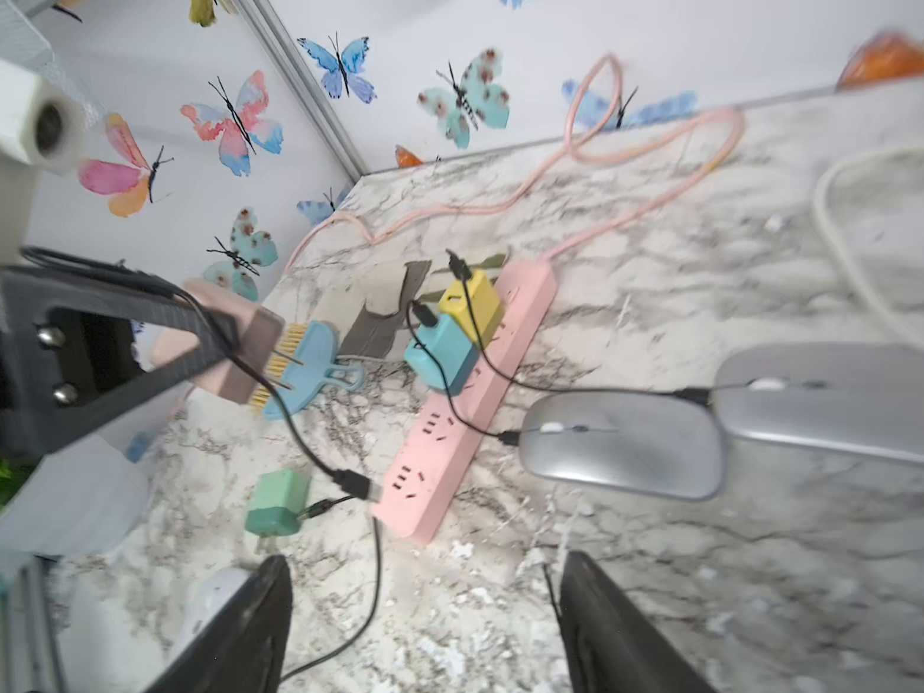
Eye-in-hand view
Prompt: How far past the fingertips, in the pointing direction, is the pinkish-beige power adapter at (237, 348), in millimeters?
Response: 82 mm.

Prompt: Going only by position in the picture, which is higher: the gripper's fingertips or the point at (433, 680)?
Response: The gripper's fingertips.

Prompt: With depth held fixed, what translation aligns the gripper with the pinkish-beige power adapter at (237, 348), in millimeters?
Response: 73 mm to the left and 17 mm up.

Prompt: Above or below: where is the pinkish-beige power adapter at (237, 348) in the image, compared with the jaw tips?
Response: Above.

